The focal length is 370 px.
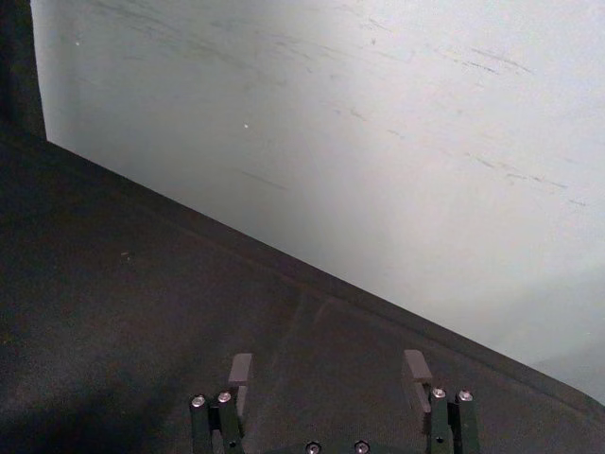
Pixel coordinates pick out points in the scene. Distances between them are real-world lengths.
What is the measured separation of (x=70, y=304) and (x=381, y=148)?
51.2cm

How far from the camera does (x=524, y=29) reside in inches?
20.30

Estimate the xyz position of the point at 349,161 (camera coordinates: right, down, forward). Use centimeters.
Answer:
(8.5, -11.8, 66.3)

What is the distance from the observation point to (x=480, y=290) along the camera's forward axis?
67.7 centimetres

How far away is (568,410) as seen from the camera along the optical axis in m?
0.367

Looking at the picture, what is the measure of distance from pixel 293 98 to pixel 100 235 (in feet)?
1.376

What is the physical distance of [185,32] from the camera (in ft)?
2.201

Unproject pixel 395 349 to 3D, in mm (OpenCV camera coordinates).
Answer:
(90, 117, 358)

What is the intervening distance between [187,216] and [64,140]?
0.638m

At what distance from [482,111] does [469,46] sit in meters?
0.096

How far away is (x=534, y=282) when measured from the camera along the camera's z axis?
0.641 m

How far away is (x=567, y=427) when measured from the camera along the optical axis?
350 mm

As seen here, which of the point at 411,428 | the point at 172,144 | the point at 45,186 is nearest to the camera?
the point at 411,428

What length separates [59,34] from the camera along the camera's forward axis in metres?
0.757

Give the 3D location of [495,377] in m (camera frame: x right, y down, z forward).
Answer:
(0.195, 0.151, 0.372)

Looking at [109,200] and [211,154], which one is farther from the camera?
[211,154]

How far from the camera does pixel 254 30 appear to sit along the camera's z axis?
0.633m

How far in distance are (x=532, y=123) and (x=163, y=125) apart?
0.664m

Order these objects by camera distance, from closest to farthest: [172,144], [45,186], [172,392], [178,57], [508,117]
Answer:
1. [172,392]
2. [45,186]
3. [508,117]
4. [178,57]
5. [172,144]

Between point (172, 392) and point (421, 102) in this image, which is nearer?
point (172, 392)

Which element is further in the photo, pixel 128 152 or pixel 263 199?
pixel 128 152

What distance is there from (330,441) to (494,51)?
21.83 inches

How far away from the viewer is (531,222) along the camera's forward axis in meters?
0.606
